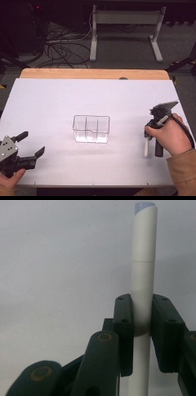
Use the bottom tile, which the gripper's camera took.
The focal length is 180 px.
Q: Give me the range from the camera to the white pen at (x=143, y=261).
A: About 7.4 centimetres.
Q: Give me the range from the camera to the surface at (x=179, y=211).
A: About 12.8 centimetres.
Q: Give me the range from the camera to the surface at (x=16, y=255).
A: About 17.5 centimetres.
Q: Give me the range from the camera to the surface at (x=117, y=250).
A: About 14.6 centimetres.
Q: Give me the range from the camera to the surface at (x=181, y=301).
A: About 13.5 centimetres.
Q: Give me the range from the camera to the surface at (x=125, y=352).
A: About 7.1 centimetres.
